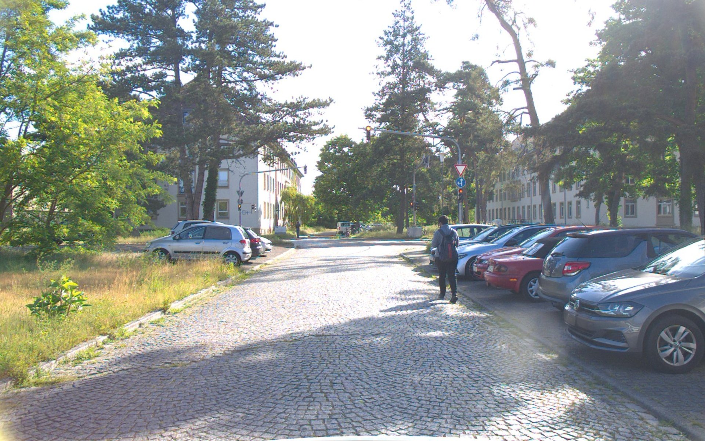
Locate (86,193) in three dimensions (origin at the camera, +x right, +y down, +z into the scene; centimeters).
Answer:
(-853, -68, 1857)

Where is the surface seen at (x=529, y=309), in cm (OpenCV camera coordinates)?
(314, 163, 1091)

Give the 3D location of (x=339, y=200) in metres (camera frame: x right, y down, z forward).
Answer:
(-2.45, -2.07, 77.75)

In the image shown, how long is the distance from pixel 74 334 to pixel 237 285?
26.3 feet

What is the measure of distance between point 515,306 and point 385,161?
5123 cm

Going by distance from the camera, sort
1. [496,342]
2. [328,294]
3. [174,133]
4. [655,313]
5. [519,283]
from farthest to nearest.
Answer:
[174,133], [328,294], [519,283], [496,342], [655,313]

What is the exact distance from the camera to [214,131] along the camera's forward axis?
38.2 meters

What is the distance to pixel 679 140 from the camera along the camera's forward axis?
69.4 ft

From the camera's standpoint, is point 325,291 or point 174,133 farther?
point 174,133

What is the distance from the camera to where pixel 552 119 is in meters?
23.5

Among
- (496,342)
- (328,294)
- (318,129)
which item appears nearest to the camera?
(496,342)

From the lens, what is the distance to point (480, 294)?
43.3 feet

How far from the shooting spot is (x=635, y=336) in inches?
252

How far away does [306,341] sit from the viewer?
7.90m

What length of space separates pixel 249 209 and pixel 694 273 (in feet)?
214

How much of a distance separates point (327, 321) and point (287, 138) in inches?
1203

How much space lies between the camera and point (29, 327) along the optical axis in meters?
7.71

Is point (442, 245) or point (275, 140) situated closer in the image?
point (442, 245)

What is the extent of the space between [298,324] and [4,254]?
45.4 ft

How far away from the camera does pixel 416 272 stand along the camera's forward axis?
64.2 ft

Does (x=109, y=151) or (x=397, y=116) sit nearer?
(x=109, y=151)

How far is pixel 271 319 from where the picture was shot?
379 inches

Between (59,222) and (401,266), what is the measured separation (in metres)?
11.7
